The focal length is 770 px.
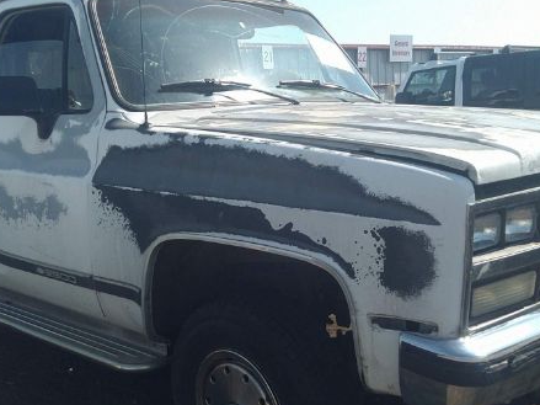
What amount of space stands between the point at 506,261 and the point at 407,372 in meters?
0.48

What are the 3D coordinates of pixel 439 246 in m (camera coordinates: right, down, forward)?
(0.51, 0.13, 2.32)

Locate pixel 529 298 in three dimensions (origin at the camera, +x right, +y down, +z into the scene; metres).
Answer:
(0.88, 0.33, 2.62)

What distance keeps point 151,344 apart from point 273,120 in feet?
3.60

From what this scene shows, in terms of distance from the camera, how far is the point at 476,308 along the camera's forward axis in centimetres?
241

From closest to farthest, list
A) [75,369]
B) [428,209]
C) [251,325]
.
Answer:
[428,209] < [251,325] < [75,369]

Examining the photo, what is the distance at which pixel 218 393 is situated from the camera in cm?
300

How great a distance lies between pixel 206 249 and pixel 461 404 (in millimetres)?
1174

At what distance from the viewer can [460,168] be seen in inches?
93.0

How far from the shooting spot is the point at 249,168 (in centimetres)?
273

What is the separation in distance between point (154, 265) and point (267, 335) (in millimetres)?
644

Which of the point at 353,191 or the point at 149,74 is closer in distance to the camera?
the point at 353,191

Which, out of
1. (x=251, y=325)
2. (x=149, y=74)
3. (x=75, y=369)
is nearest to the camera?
(x=251, y=325)

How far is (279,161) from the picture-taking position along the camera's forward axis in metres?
2.66

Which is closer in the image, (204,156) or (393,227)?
(393,227)

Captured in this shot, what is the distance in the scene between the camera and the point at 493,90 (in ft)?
38.7

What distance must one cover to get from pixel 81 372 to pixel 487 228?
9.45 feet

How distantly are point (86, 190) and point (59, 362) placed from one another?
1764 millimetres

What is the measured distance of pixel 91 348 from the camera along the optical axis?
3.32 meters

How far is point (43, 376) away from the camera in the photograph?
4.44 meters

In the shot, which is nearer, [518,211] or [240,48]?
[518,211]

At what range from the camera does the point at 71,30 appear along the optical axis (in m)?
3.63

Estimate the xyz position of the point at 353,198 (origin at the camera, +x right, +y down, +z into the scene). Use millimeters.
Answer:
(264, -11, 2452)
